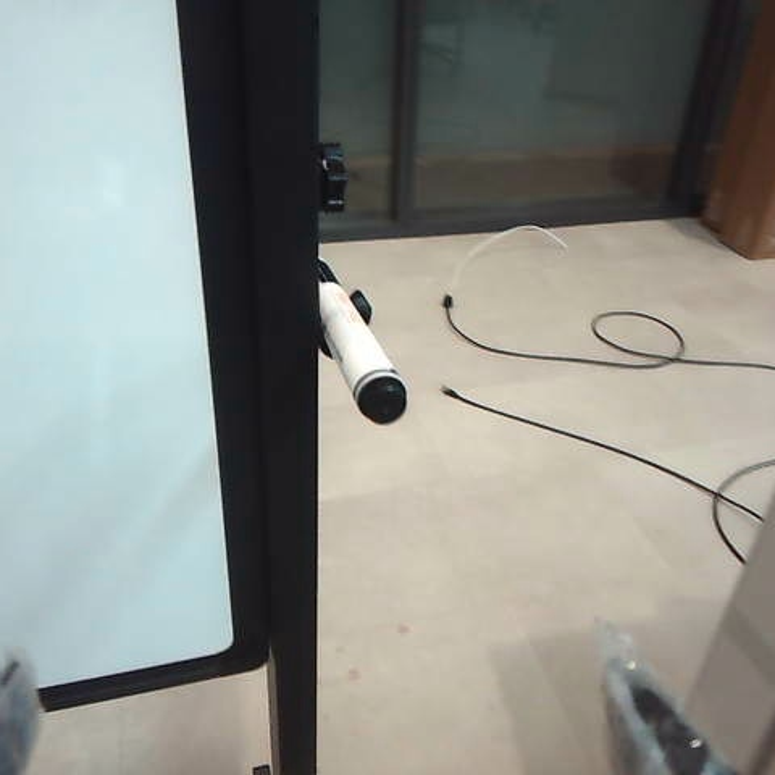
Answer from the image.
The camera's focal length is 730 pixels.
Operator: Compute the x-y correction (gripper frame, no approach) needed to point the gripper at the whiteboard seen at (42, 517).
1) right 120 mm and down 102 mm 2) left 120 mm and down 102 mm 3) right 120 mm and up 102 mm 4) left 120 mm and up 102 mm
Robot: 2
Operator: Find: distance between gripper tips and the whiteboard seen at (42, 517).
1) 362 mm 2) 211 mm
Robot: 2
